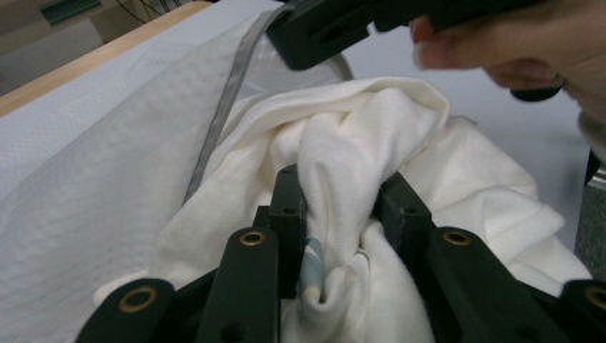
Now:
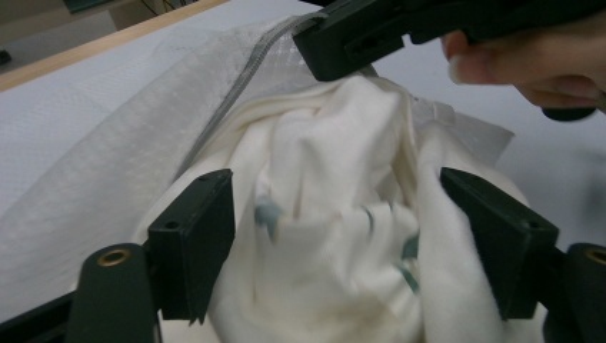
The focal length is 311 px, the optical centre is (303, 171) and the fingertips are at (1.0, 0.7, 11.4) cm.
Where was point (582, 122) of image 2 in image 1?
[547, 102]
